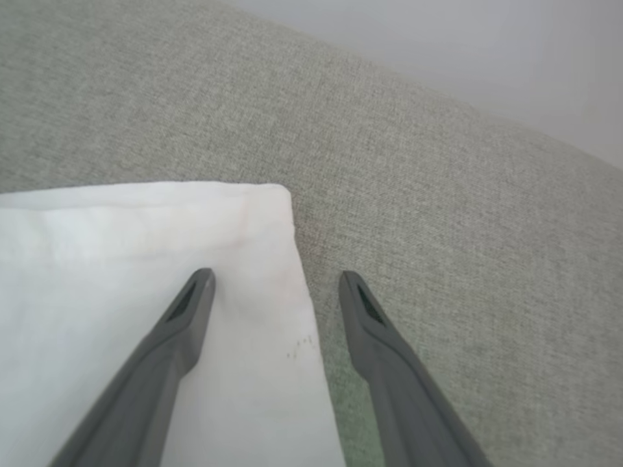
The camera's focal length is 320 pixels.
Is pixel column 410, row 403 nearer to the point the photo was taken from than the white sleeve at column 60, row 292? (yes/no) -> yes
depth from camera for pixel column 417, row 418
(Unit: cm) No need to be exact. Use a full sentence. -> In camera coordinates, pixel column 417, row 418 has a depth of 6 centimeters.
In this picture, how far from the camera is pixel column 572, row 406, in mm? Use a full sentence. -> The estimated depth of pixel column 572, row 406 from the camera is 147 millimeters.
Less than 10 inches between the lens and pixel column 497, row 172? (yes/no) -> yes
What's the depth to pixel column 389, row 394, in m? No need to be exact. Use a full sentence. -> Pixel column 389, row 394 is at a depth of 0.07 meters.
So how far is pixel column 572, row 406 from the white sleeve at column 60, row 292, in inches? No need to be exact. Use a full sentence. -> The distance from pixel column 572, row 406 to the white sleeve at column 60, row 292 is 8 inches.
